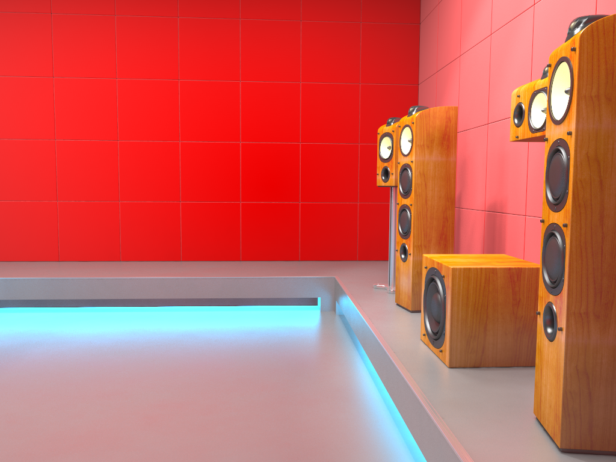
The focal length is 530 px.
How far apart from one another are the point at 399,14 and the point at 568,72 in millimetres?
3462

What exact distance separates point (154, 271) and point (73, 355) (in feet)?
4.01

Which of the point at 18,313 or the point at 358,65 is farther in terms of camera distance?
the point at 358,65

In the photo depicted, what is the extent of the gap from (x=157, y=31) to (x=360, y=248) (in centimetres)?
244

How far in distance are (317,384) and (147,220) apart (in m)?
2.60

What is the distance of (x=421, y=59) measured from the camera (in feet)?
14.5

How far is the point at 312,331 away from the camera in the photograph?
3.28 meters

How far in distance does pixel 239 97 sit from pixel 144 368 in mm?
2556

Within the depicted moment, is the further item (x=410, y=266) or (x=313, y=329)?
(x=313, y=329)

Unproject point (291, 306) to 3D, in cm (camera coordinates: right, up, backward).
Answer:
(-12, -56, -395)

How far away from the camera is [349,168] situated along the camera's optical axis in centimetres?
453

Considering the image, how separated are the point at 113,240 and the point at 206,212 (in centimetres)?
80

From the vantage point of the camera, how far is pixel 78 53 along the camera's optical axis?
431 centimetres

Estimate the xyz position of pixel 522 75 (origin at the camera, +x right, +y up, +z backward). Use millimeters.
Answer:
(1061, 769, -2639)

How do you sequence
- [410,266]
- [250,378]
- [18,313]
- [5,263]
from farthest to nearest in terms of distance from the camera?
[5,263] → [18,313] → [410,266] → [250,378]

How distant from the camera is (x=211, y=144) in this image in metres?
4.44

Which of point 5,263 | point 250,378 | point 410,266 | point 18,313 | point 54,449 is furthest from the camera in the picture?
point 5,263

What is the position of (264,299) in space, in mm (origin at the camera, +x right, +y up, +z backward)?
(-320, -508, -3967)

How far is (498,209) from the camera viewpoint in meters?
2.91

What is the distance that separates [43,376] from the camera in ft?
8.12

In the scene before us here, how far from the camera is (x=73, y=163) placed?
4.38m

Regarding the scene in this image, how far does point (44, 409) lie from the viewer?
211cm
